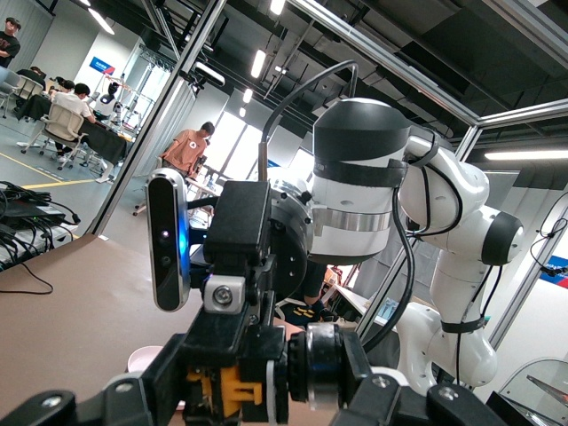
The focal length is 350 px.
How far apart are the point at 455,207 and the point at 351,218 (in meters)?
0.30

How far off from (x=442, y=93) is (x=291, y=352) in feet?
4.89

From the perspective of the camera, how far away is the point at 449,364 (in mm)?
747

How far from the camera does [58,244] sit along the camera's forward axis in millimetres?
1115

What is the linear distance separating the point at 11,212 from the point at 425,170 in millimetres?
1138

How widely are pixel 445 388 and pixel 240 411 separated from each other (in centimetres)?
7.8

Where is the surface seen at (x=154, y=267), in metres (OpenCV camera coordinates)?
(-0.070, 0.027, 0.182)

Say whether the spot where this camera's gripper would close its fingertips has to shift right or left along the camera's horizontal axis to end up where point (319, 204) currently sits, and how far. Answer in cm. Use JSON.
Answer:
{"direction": "right", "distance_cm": 4.1}

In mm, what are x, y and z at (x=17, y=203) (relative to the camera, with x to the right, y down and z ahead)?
(-854, -42, 1080)

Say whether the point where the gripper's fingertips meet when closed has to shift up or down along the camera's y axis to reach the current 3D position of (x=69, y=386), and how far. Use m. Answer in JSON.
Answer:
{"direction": "down", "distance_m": 0.236}

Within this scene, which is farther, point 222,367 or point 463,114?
point 463,114

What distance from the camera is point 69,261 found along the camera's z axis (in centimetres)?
102.6

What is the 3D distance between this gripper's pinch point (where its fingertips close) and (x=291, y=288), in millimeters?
83

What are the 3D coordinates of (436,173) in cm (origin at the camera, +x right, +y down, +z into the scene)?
(23.2, -6.7, 53.2)

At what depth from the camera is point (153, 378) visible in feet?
0.39

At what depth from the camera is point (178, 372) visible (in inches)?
5.48

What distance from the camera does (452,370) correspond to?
0.74 m

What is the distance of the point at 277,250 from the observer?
23.7 centimetres

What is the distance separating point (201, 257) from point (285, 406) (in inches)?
3.69

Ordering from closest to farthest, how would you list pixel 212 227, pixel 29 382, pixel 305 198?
pixel 212 227 < pixel 305 198 < pixel 29 382

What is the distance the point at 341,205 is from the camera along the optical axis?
0.33 m

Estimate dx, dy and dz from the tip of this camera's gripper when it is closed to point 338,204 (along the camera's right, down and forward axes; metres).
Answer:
(0.059, -0.074, 0.161)

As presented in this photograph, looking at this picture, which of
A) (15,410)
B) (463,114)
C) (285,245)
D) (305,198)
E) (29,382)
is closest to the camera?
(15,410)

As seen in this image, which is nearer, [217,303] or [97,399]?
[97,399]

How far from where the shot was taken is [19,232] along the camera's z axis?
3.263 ft

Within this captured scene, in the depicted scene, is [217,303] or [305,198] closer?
[217,303]

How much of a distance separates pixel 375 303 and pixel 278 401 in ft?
4.88
